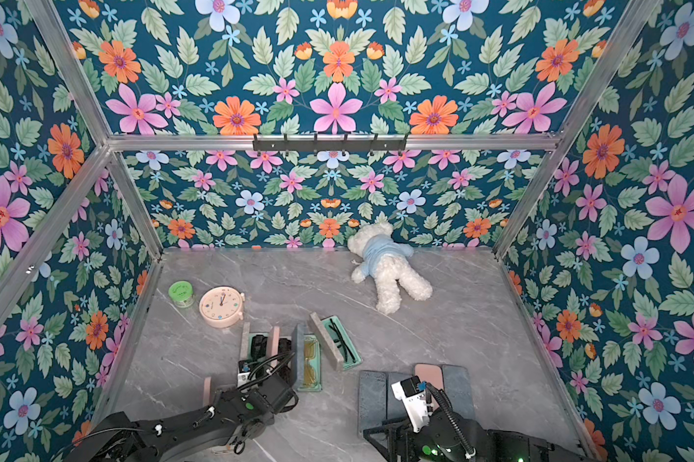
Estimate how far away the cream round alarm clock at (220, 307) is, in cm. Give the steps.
Endpoints: (198, 307), (243, 307)
Actual span ≈ 13.1 cm
Apparent span = 243 - 198 = 45 px
Focal length ≈ 360 px
Depth = focal length × actual span / apparent span = 360 × 13.1 / 45 = 104.8 cm
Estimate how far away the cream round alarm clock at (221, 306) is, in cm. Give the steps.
Endpoints: (221, 285), (221, 328)
Actual span ≈ 13.1 cm
Apparent span = 328 - 285 = 43 px
Depth = focal length × actual span / apparent span = 360 × 13.1 / 43 = 109.7 cm
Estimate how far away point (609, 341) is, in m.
0.839
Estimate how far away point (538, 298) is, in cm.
108.1
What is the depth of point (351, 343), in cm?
98.3
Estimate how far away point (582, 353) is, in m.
0.916
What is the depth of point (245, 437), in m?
0.627
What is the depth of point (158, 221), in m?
1.175
